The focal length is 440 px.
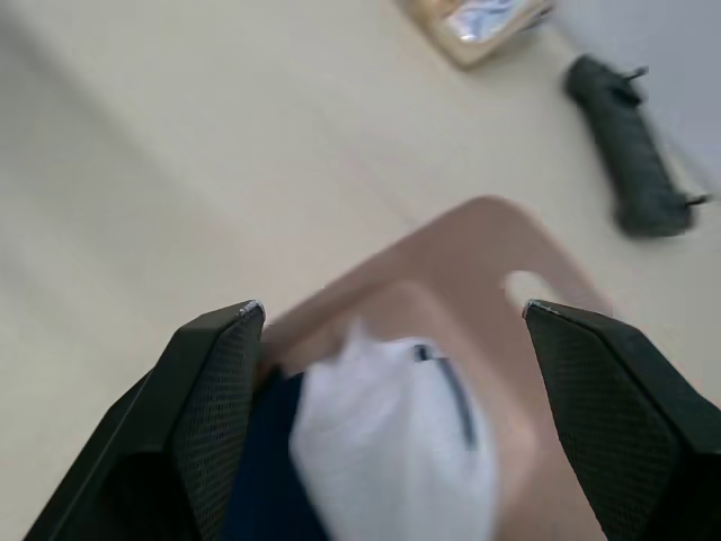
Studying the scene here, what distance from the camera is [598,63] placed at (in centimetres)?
51.2

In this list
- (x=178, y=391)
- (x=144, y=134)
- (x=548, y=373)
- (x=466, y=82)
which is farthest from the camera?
(x=466, y=82)

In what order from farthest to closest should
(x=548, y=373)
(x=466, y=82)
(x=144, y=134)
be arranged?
1. (x=466, y=82)
2. (x=144, y=134)
3. (x=548, y=373)

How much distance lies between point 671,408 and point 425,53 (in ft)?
1.465

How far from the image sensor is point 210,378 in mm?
68

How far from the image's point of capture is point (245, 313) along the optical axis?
8.9cm

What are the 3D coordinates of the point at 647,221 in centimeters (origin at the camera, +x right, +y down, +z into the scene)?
(28.8, -4.8, 43.5)

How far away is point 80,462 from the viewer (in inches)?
2.25

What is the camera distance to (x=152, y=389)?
0.206ft

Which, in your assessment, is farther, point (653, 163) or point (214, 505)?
point (653, 163)

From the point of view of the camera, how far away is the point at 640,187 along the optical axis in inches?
17.53

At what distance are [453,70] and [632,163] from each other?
0.700 ft

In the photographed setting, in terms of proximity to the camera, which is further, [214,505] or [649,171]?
[649,171]

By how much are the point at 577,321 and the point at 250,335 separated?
2.56 inches

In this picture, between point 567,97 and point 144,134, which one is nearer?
point 144,134

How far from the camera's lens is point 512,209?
0.252 metres

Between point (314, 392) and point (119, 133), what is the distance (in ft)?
0.644

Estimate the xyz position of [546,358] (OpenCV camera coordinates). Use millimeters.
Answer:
(41, 20, 95)

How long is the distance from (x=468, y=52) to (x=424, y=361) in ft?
1.155

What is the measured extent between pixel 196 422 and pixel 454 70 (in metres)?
0.463

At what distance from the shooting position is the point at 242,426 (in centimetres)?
8.8

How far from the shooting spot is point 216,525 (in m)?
0.071

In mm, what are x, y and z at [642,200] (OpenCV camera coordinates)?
(285, -70, 438)
